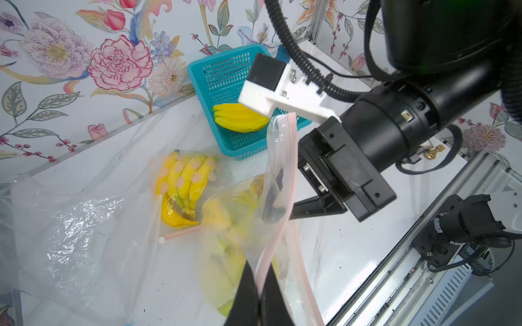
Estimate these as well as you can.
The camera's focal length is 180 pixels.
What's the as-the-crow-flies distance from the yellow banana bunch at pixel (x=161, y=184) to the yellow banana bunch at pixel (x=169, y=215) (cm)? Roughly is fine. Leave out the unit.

7

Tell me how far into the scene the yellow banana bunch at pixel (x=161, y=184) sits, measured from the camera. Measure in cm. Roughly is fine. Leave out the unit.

42

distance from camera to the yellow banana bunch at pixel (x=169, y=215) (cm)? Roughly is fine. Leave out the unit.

40

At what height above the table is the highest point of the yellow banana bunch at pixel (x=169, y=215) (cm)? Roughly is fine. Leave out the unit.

7

